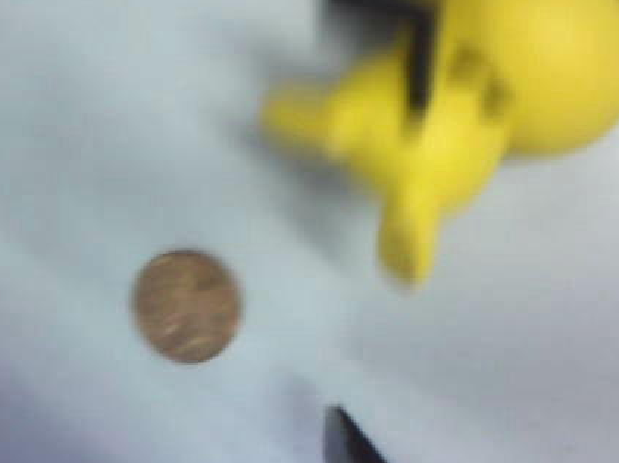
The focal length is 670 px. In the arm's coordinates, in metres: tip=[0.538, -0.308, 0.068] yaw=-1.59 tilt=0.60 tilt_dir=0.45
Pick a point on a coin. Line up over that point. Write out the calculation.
Coin: at (187, 299)
Going straight down, the gripper lands at: (198, 368)
Offset right in the image ≈ -0.002 m
Offset up in the image ≈ 0.012 m
Image right, in the arm's axes = (cos(yaw), sin(yaw)) = (cos(-1.59), sin(-1.59)) = (-0.019, -1.000)
Image up, in the arm's axes = (-sin(yaw), cos(yaw)) = (1.000, -0.019)
Move = offset right × image right + offset up × image up = -0.002 × (-0.019, -1.000) + 0.012 × (1.000, -0.019) = (0.012, 0.002) m
Target = tip + move = (0.538, -0.308) + (0.012, 0.002) = (0.550, -0.306) m
Length of the move = √(0.012² + 0.002²) = 0.012 m
Lined up before moving (within 0.02 m)? 0.012 < 0.02, so yes
